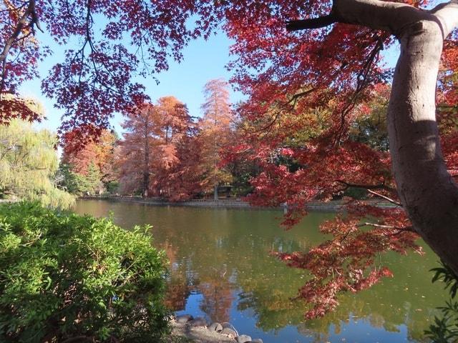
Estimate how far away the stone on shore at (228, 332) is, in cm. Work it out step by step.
Edge pixels: (222, 329), (236, 336)
Actual size ~ 21.0 cm
Size in the image = sqrt((236 - 222)**2 + (336 - 329)**2) = 16 px
Focal length ~ 300 px
Distance = focal length * actual size / size in the image = 300 * 21.0 / 16 = 393.8 cm
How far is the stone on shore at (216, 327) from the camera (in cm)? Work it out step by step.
Edge pixels: (208, 326), (222, 329)
Actual size ~ 19.8 cm
Size in the image = sqrt((222 - 208)**2 + (329 - 326)**2) = 14 px
Distance = focal length * actual size / size in the image = 300 * 19.8 / 14 = 424.3 cm
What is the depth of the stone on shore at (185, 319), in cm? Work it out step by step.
Edge pixels: (175, 320), (193, 317)
Actual size ~ 26.7 cm
Size in the image = sqrt((193 - 175)**2 + (320 - 317)**2) = 18 px
Distance = focal length * actual size / size in the image = 300 * 26.7 / 18 = 445.0 cm
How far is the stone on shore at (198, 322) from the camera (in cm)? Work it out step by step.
Edge pixels: (188, 322), (207, 322)
Actual size ~ 26.0 cm
Size in the image = 207 - 188 = 19 px
Distance = focal length * actual size / size in the image = 300 * 26.0 / 19 = 410.5 cm
